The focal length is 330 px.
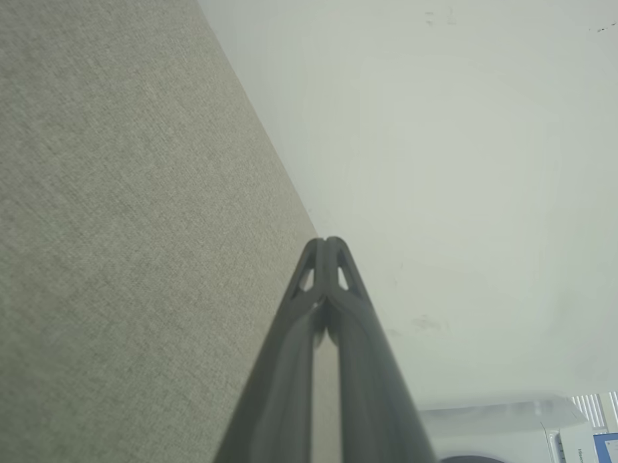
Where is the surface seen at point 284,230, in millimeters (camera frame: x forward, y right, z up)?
(373, -27, 2)

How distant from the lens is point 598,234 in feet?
2.11

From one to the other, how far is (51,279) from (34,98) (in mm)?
87

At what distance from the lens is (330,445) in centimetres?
34.8

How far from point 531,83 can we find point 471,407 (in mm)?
1084

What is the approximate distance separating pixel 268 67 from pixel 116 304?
1.603 ft

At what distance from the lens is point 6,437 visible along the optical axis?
128 millimetres

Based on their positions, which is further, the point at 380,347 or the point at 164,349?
the point at 164,349

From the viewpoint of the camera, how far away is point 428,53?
500 mm

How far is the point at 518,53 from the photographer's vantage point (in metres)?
0.48

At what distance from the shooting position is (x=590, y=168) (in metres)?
0.56

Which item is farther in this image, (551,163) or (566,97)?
(551,163)

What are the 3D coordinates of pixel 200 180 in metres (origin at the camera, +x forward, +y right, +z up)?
(0.261, -0.084, 0.040)

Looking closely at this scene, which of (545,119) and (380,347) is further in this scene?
(545,119)

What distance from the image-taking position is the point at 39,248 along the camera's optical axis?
0.15 meters

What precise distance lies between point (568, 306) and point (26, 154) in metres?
1.03

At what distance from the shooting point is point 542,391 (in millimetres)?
1007
